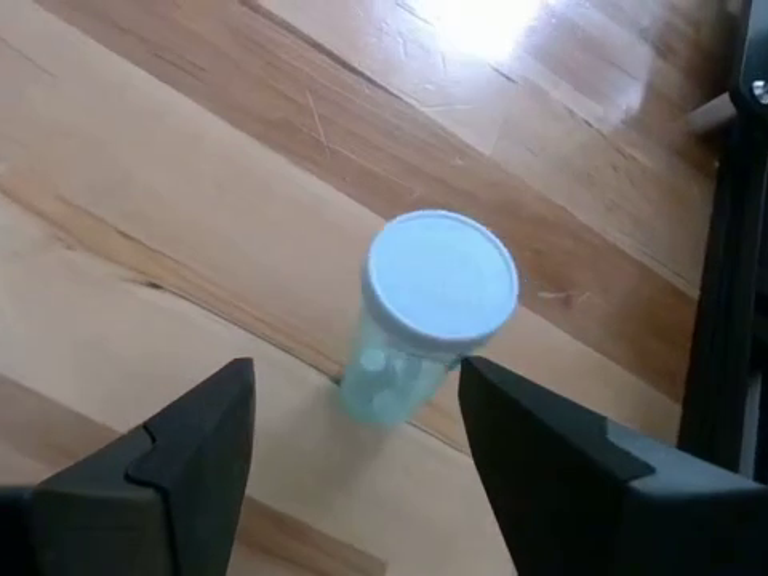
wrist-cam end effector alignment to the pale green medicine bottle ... right: 0.9 centimetres; up: 2.5 centimetres
